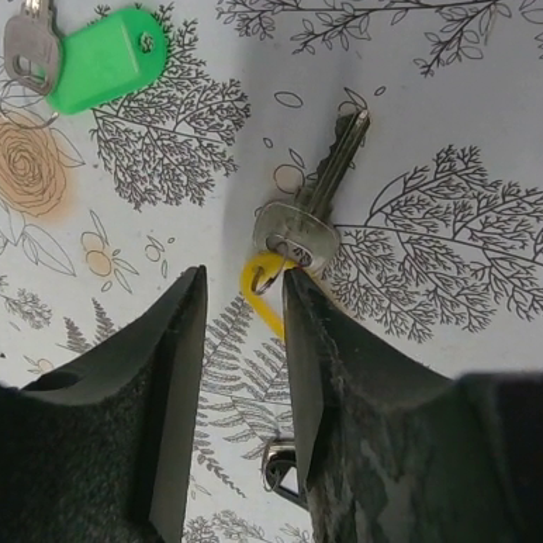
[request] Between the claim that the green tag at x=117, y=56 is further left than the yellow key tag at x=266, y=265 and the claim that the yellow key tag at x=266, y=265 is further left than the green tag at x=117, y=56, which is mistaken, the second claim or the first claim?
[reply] the second claim
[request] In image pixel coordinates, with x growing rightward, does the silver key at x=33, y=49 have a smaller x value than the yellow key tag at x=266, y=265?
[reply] yes
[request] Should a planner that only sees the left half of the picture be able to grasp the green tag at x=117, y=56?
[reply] yes
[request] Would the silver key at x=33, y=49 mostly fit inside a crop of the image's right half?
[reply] no
